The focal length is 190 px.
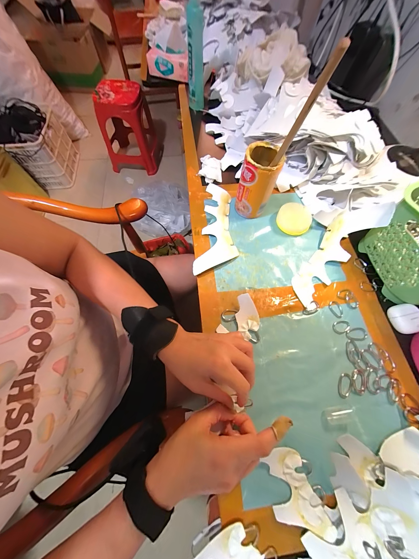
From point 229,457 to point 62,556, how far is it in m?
0.189

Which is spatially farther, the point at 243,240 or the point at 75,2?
the point at 75,2

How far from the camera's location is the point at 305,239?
1.255ft

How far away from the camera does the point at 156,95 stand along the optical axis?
1.474 meters

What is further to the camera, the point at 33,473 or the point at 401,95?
the point at 401,95

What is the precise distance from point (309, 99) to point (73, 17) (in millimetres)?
2185

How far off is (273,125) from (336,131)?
121mm

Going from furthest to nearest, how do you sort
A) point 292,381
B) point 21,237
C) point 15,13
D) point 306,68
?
point 15,13
point 306,68
point 292,381
point 21,237

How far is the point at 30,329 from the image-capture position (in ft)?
0.588

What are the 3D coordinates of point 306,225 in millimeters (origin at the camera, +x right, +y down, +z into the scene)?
(189, -107, 364)

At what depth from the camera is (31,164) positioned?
1.041m

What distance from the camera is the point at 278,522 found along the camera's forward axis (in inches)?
9.32

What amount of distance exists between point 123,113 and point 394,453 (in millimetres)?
1528

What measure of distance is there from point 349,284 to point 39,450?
18.41 inches

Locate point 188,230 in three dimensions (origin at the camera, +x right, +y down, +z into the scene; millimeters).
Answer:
(-135, -332, 1237)

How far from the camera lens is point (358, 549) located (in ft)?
0.706

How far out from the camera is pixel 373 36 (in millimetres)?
421

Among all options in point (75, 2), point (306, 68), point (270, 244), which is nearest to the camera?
point (270, 244)

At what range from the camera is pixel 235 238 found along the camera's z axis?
384 millimetres

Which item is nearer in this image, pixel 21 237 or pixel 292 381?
pixel 21 237

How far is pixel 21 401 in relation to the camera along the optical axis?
0.554ft

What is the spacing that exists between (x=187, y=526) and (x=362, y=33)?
1.663m

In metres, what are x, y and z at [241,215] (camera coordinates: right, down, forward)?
(0.069, -0.141, 0.403)
